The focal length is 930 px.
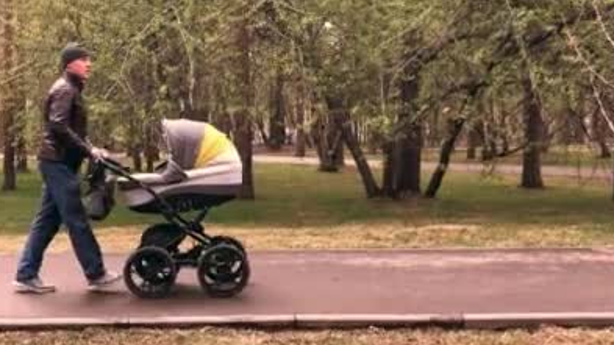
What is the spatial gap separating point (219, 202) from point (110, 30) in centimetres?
875

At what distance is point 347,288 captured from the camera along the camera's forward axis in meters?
7.78

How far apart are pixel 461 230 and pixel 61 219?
6.84 meters

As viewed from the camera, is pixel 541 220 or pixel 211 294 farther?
pixel 541 220

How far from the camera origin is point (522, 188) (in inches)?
1059

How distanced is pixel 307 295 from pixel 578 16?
862 cm

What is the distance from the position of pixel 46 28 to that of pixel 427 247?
912 centimetres

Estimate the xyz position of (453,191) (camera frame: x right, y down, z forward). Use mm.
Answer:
(3930, 502, 25263)

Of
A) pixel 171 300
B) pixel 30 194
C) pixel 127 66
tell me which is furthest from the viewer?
pixel 30 194

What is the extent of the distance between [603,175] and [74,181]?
55.0 feet

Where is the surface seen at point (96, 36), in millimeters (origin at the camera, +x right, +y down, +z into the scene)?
(-3533, -2280, 15344)

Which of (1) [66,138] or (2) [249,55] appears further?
(2) [249,55]

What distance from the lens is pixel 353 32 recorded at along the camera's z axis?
1627 centimetres

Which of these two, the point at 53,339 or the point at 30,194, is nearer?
the point at 53,339

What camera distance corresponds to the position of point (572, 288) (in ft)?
25.5

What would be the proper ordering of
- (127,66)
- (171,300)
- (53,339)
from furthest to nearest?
1. (127,66)
2. (171,300)
3. (53,339)

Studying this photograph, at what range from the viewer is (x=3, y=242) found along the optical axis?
11946mm

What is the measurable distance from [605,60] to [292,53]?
4959 mm

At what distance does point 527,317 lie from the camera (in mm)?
6476

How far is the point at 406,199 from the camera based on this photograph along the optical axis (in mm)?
21167

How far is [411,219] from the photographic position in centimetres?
1650

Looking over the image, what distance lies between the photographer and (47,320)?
20.7ft

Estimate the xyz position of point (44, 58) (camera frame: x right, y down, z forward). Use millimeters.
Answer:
(-4738, -2062, 16475)
